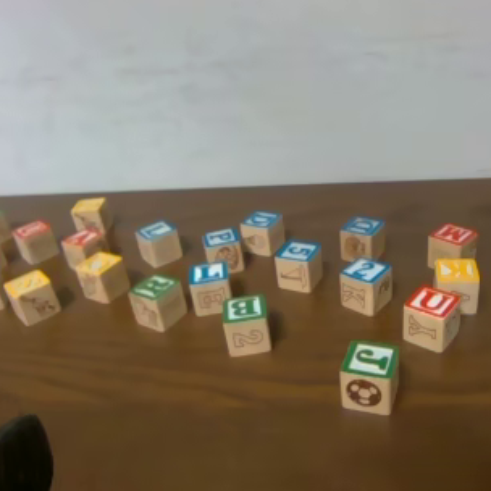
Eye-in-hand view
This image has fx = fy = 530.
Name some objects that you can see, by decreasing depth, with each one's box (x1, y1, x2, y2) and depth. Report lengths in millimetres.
- yellow letter block: [71, 197, 111, 234], 542 mm
- yellow letter block: [76, 252, 129, 304], 434 mm
- yellow letter block: [5, 270, 60, 326], 419 mm
- yellow letter block: [434, 258, 481, 315], 380 mm

